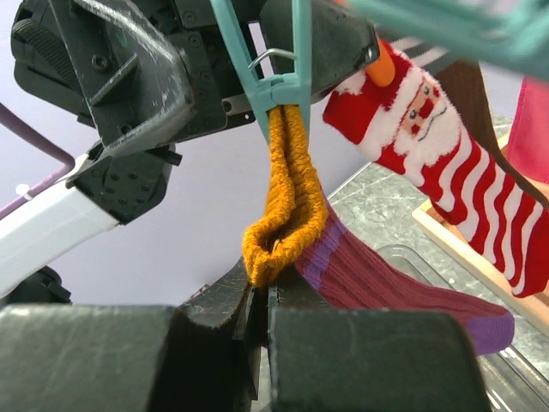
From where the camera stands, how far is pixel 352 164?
0.781m

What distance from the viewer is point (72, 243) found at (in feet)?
0.992

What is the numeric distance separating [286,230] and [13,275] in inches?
13.23

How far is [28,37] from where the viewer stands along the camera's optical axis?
0.203 meters

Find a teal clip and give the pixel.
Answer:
(274, 81)

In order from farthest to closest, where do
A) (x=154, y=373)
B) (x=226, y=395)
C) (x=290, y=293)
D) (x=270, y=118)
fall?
1. (x=270, y=118)
2. (x=290, y=293)
3. (x=226, y=395)
4. (x=154, y=373)

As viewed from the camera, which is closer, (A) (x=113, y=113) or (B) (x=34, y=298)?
(A) (x=113, y=113)

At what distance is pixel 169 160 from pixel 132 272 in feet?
1.927

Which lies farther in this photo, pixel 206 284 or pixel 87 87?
pixel 206 284

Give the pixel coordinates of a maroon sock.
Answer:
[368,275]

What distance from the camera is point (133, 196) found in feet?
0.889

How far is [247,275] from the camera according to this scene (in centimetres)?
9.8

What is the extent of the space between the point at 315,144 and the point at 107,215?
0.520 m

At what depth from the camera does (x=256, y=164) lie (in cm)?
71.7

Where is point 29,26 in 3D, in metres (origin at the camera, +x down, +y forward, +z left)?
(-0.107, 0.200, 0.151)

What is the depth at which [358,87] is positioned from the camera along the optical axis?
15.8 cm

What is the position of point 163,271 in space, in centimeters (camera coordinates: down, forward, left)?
(15.6, 78.2, 27.4)

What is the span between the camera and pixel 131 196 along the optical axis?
0.270 meters

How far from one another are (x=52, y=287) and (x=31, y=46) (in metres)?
0.303
